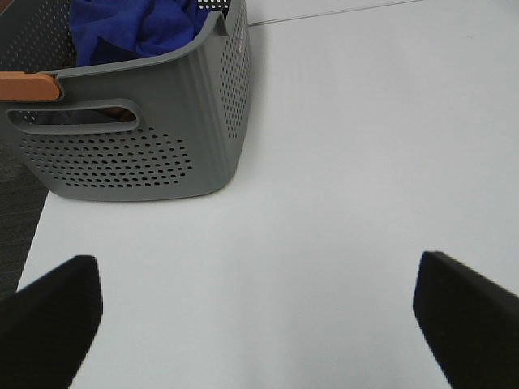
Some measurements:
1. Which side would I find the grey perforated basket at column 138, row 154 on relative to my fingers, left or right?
Left.
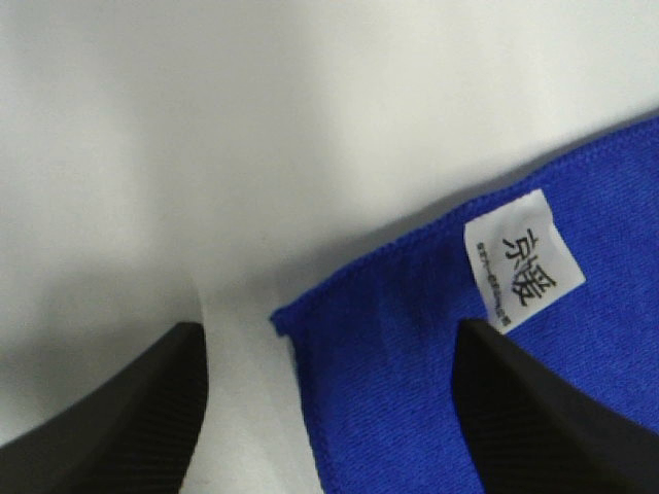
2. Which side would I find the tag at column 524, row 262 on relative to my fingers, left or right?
Right.
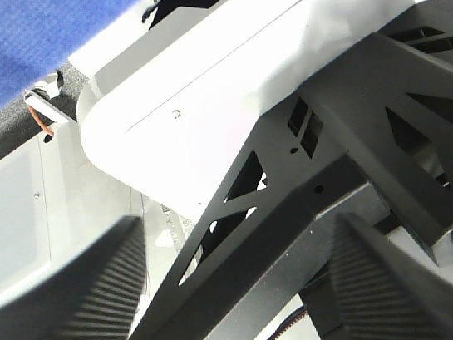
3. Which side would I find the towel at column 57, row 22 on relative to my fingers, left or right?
Left.
